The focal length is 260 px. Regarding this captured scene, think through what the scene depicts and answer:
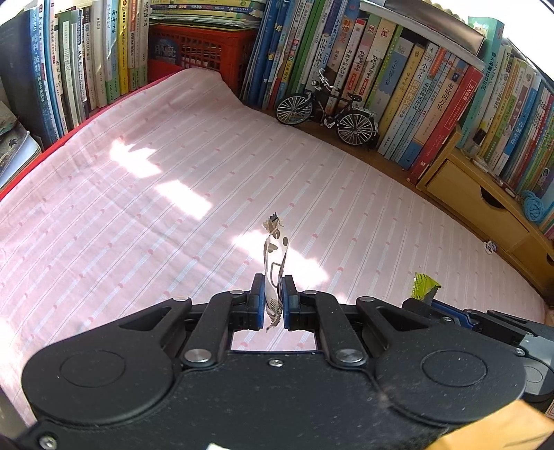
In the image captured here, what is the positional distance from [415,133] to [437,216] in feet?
0.47

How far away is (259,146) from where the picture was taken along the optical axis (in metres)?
0.37

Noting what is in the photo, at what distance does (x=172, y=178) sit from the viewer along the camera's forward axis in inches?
12.03

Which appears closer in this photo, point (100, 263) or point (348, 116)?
point (100, 263)

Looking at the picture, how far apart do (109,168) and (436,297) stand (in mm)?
467

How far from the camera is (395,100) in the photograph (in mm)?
367

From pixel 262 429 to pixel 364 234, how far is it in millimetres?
301

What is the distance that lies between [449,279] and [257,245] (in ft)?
0.90

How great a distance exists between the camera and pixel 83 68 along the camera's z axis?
28.4 centimetres

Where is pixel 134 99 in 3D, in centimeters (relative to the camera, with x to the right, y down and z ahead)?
(-21.6, -18.3, 32.4)

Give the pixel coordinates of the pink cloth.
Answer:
(138,242)

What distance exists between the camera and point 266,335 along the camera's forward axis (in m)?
0.22

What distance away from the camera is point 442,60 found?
10.57 inches

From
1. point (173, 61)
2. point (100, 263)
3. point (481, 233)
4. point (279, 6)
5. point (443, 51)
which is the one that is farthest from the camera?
point (173, 61)

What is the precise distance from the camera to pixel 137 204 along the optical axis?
27.4cm

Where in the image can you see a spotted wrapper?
(274,252)

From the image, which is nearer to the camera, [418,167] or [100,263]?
[100,263]

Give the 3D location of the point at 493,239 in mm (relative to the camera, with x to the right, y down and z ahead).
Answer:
(409, 38, 355)

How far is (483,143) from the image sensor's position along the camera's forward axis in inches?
12.91
